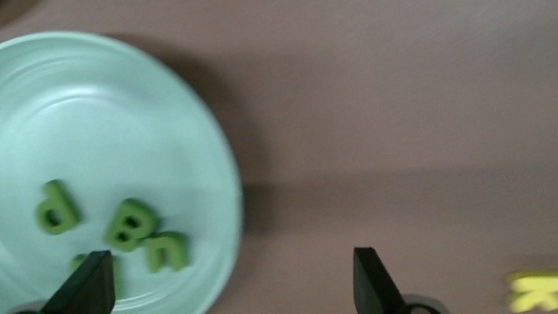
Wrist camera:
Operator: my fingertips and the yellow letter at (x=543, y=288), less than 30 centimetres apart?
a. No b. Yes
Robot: b
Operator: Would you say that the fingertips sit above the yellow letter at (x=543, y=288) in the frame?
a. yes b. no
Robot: a
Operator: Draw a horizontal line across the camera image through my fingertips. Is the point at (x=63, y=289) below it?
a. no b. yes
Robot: b
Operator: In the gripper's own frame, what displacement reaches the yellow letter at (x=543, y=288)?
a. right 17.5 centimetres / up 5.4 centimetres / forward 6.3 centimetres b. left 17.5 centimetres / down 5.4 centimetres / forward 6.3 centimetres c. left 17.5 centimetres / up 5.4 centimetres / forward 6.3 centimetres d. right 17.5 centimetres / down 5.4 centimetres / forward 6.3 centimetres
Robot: d
